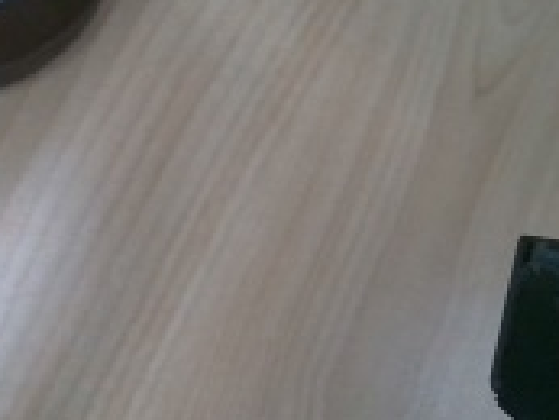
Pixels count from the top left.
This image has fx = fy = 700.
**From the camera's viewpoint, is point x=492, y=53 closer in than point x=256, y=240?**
No.

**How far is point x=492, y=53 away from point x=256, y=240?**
The actual distance between point x=492, y=53 and point x=256, y=240 is close to 4.1in.

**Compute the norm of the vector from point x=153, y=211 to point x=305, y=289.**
Taking depth into account, point x=153, y=211 and point x=305, y=289 are 1.8in apart.

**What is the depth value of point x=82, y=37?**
Point x=82, y=37 appears at a camera distance of 7.8in.

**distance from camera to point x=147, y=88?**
The distance between the lens and point x=147, y=88 is 7.9in.

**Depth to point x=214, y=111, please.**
The depth at point x=214, y=111 is 8.0in.

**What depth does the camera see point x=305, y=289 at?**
The estimated depth of point x=305, y=289 from the camera is 7.6in.

